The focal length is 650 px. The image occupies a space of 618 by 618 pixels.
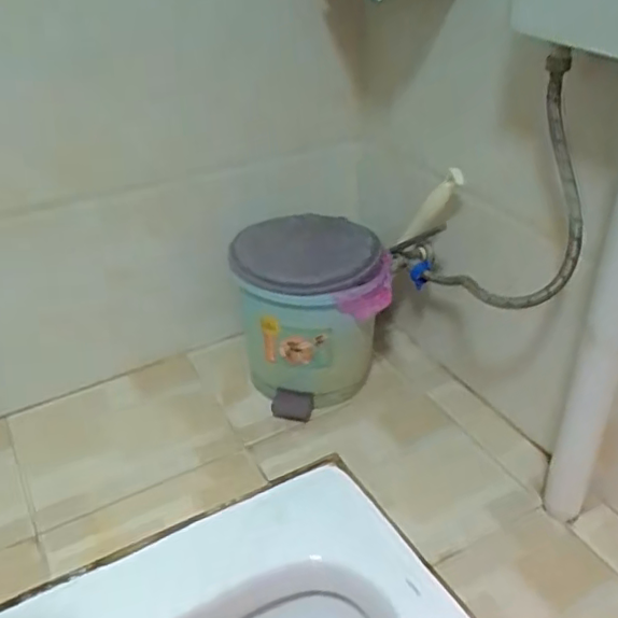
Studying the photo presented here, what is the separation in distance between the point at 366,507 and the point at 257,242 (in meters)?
0.42

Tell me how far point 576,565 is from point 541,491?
12.5 centimetres

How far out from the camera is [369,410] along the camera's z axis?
1.03 metres

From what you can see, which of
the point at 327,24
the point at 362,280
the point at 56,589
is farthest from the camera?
the point at 327,24

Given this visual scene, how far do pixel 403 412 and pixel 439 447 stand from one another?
0.270ft

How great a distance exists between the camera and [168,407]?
1047 mm

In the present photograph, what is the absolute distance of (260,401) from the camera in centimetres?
103.4

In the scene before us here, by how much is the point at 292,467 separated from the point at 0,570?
392 mm

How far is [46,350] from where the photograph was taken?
103.5 cm

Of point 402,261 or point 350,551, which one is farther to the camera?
point 402,261

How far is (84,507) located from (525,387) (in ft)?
2.13

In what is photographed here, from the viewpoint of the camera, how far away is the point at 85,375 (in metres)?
1.08

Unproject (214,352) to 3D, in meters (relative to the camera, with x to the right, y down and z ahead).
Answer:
(-0.168, 0.078, 1.164)

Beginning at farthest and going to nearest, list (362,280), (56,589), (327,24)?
1. (327,24)
2. (362,280)
3. (56,589)

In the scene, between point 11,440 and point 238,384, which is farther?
point 238,384

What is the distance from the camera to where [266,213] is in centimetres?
116.2

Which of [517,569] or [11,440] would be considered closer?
[517,569]

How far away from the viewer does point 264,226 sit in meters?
1.04

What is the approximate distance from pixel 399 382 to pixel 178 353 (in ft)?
1.27

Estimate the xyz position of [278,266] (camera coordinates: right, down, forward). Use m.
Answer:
(-0.047, -0.065, 1.004)

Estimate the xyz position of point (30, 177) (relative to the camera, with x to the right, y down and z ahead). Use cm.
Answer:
(-36.7, -17.4, 86.2)

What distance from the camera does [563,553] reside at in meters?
0.81

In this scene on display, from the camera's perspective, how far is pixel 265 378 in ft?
3.40
